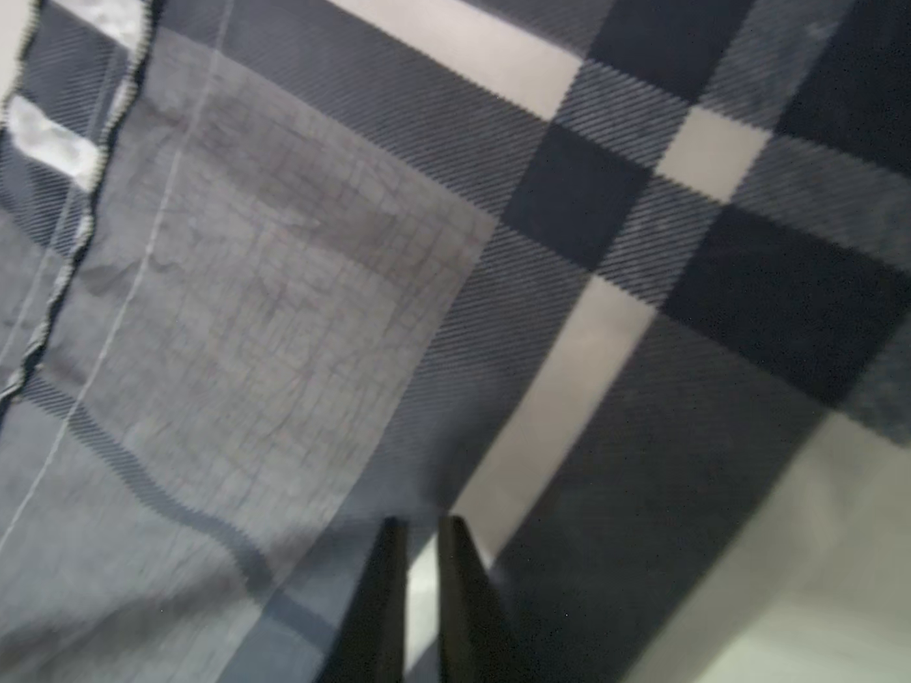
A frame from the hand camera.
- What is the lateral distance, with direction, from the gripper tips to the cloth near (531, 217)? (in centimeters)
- Just about 2.4 centimeters to the right.
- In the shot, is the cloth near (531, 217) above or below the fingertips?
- The cloth near (531, 217) appears above the fingertips in the shot.
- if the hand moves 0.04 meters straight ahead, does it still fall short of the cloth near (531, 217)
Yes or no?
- no
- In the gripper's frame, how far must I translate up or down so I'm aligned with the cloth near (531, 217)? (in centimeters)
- Move the gripper 5.9 centimeters up.
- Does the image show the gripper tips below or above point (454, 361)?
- In the image, the gripper tips are below point (454, 361).
